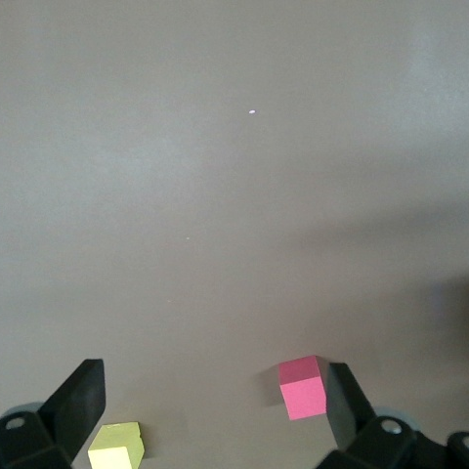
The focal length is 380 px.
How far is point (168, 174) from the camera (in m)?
0.548
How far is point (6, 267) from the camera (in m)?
0.590
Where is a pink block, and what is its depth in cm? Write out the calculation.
Position in the image: (301, 383)
Endpoints: (295, 359), (309, 416)
Span in pixels = √((309 - 295)² + (416 - 359)²) = 59 px
True span ≈ 8.2 cm
Depth = focal length × true span / span in pixels = 380 × 8.2 / 59 = 52.8 cm
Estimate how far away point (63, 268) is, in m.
0.585
